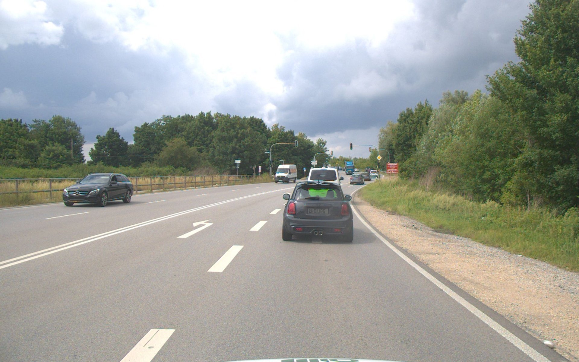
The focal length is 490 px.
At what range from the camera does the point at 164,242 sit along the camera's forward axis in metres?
11.0

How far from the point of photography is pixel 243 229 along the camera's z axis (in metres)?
14.2

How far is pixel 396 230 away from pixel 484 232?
2.64 metres

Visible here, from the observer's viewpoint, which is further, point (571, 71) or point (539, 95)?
point (539, 95)

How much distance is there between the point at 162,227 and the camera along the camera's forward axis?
46.9 ft

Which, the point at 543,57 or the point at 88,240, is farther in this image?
the point at 543,57

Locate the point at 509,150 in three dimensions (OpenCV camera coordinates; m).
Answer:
(11.11, -1.37, 25.16)

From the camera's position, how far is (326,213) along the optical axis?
442 inches

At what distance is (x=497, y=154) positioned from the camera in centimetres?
2633

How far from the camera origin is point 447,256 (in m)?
10.4

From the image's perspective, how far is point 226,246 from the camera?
1069 centimetres

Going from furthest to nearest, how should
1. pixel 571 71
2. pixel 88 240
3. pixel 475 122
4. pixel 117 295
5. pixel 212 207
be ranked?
pixel 475 122 → pixel 212 207 → pixel 571 71 → pixel 88 240 → pixel 117 295

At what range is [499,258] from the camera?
10361 millimetres

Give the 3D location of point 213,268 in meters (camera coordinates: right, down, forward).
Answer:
(-1.36, 1.45, 8.18)

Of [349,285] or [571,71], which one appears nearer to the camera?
[349,285]

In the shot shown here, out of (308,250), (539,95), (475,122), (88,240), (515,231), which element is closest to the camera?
(308,250)

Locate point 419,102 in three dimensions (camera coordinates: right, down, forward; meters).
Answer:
(18.17, -10.38, 70.55)

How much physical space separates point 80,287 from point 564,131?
15.3 m

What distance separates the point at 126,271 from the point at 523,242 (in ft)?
32.7

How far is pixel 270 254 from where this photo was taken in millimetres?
9785

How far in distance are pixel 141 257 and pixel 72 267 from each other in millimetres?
1313

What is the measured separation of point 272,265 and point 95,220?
9573 millimetres

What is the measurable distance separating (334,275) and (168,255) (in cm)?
340
